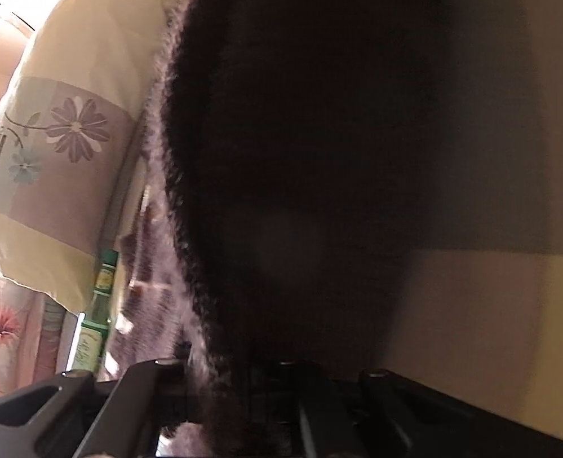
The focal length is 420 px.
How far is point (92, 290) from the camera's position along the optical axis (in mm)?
608

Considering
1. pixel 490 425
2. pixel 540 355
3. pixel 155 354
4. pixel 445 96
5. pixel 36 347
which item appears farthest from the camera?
pixel 36 347

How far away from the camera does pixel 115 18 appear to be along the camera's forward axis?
0.585m

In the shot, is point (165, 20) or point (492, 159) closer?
point (492, 159)

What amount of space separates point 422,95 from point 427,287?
9.2 cm

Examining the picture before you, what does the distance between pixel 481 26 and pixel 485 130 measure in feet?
0.206

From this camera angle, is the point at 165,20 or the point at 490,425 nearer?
the point at 490,425

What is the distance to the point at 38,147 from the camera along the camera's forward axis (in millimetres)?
568

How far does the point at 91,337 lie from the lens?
55.2 centimetres

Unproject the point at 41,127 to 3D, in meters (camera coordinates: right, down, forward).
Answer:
(-0.371, -0.165, 0.570)

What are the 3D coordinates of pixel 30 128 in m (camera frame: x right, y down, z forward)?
(-0.394, -0.166, 0.571)

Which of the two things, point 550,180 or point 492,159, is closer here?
point 550,180

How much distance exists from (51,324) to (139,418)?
846 millimetres

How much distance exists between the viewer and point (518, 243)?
0.519 ft

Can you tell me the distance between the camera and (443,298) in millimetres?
181

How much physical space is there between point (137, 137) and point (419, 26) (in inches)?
21.40

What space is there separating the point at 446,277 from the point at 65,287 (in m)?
0.587

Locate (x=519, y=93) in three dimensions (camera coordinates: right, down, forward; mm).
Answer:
(115, -63, 169)

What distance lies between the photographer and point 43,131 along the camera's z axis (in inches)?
22.43

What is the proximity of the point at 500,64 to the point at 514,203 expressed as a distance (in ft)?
0.239

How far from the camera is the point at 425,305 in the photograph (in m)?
0.186

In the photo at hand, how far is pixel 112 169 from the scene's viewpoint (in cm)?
61.6

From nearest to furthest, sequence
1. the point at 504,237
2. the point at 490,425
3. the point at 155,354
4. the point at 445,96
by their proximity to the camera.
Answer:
1. the point at 490,425
2. the point at 504,237
3. the point at 445,96
4. the point at 155,354
